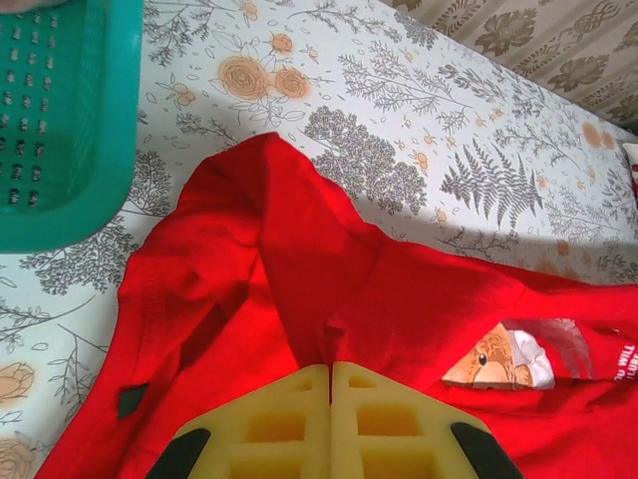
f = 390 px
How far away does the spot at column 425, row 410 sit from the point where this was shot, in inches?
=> about 2.7 inches
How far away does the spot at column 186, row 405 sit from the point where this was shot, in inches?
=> about 8.6 inches
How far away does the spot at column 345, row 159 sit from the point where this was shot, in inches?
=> about 13.1 inches
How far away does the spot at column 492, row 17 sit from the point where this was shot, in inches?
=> about 17.6 inches
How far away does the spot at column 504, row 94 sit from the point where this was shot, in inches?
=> about 18.5 inches
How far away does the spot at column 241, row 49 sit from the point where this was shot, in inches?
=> about 12.4 inches
